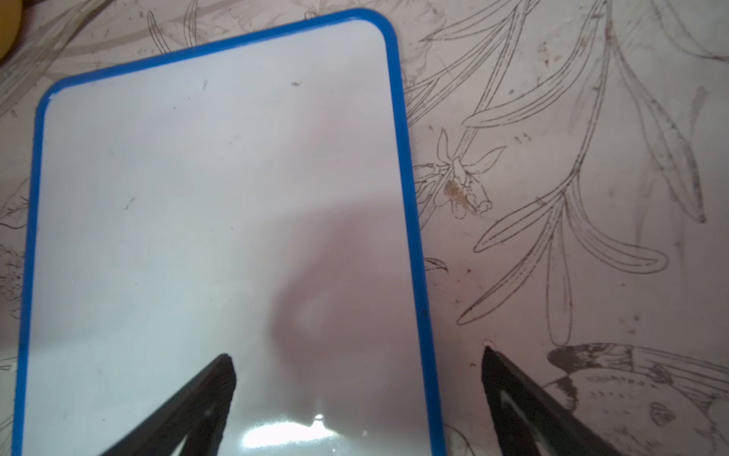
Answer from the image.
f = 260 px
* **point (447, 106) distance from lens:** 12.0cm
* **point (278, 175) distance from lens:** 12.9cm
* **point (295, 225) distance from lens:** 12.4cm
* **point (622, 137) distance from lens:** 10.7cm
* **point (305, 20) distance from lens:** 13.6cm
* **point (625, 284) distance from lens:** 10.1cm
